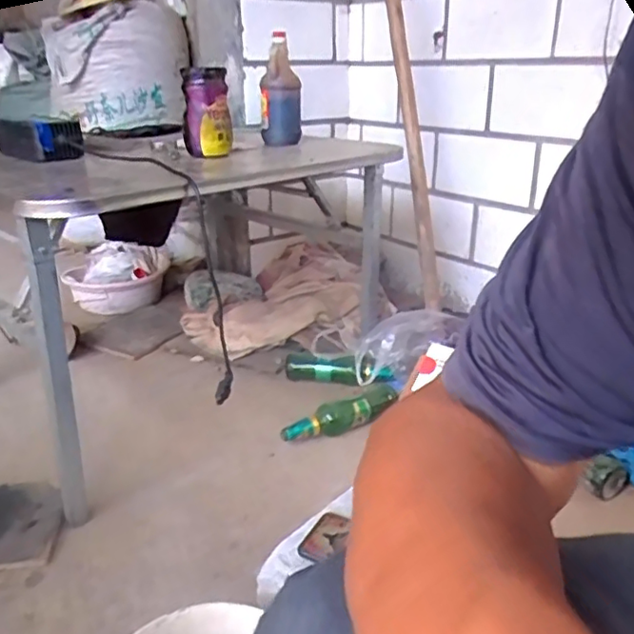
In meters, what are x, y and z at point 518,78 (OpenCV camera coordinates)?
(0.405, -0.480, 1.221)

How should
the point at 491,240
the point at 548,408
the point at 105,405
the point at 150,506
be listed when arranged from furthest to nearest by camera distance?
the point at 491,240, the point at 105,405, the point at 150,506, the point at 548,408

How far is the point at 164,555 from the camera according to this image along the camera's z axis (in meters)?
0.965

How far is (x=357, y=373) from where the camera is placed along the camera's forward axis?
4.415ft

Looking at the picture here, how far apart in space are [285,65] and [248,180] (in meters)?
0.387

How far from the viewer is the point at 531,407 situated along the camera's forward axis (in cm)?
23.3

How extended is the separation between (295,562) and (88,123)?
1854 millimetres

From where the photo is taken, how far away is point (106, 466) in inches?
45.07

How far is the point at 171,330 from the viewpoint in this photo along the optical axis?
1.685 m

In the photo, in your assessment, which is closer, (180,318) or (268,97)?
(268,97)

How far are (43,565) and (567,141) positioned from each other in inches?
49.90

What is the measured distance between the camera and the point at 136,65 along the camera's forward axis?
76.63 inches

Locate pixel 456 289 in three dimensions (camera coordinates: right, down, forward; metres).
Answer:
(0.380, -0.074, 1.650)

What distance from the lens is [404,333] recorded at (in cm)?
133.7

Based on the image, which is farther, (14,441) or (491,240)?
(491,240)

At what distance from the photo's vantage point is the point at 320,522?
747 millimetres

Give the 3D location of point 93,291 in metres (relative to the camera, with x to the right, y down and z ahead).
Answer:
(-0.660, -0.075, 1.792)

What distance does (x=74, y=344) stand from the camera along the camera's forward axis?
1.572m

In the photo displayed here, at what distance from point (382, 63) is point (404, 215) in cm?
41.4

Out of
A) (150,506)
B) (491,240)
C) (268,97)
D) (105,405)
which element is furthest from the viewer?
(491,240)

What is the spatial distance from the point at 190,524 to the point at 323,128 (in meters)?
1.095

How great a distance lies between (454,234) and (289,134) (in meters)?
0.517

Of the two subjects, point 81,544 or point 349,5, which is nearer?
point 81,544
